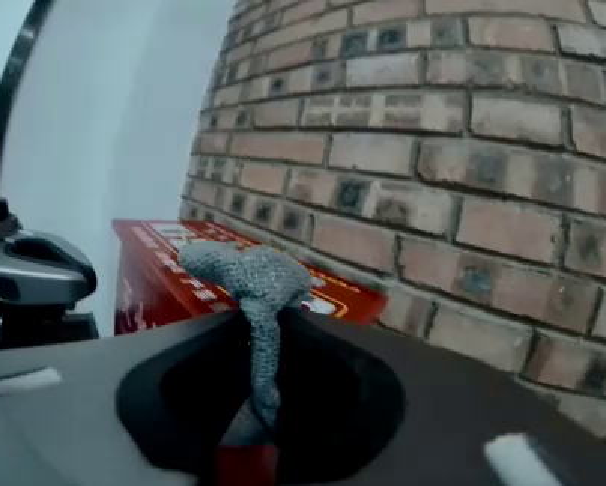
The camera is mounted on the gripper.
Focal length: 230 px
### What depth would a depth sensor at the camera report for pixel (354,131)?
29.6 centimeters

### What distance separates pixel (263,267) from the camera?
10.2 centimeters

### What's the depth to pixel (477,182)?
22.2 centimeters

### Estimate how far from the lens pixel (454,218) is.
23.9 centimeters

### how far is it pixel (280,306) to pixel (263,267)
1.9 centimeters

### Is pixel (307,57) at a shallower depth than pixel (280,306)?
no

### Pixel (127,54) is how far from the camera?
38.3 centimeters

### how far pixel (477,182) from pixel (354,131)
17.1 centimeters

